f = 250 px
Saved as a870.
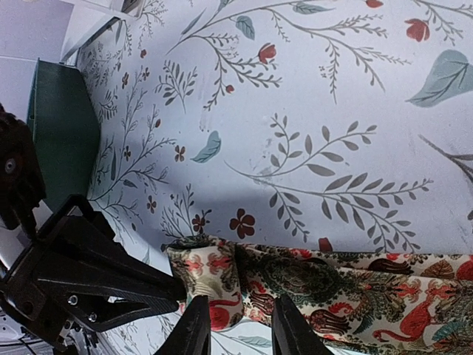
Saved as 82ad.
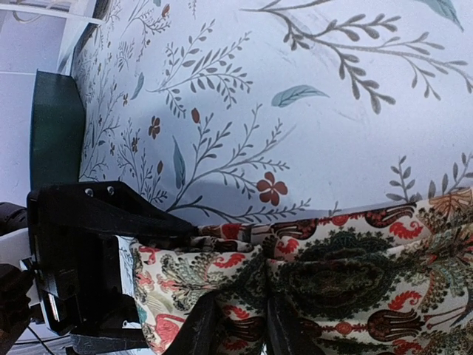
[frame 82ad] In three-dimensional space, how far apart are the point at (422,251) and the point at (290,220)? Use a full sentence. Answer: The 3D distance between the point at (422,251) and the point at (290,220) comes to 2 inches.
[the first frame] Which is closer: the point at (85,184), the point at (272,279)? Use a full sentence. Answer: Between the point at (85,184) and the point at (272,279), the lens is nearest to the point at (272,279).
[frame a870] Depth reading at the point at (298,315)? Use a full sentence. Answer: From the lens, the point at (298,315) is about 3 inches away.
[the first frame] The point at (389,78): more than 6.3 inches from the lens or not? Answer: no
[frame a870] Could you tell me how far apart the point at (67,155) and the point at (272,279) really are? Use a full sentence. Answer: The Euclidean distance from the point at (67,155) to the point at (272,279) measures 10 inches.
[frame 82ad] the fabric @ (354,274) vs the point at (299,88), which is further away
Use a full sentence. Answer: Between the fabric @ (354,274) and the point at (299,88), the more distant from the lens is the point at (299,88).
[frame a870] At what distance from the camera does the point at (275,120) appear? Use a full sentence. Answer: The point at (275,120) appears at a camera distance of 5 inches.
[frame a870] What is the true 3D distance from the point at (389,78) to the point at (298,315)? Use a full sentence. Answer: A string stretched from the point at (389,78) to the point at (298,315) would measure 4 inches.
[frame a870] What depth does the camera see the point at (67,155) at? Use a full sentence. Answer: From the lens, the point at (67,155) is about 10 inches away.
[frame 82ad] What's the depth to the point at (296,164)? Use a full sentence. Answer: The z-distance from the camera to the point at (296,164) is 4 inches.
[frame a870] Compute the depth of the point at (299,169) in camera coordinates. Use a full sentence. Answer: Relative to the camera, the point at (299,169) sits at a depth of 5 inches.
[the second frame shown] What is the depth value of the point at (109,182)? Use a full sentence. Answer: Seen from the camera, the point at (109,182) lies at a depth of 6 inches.
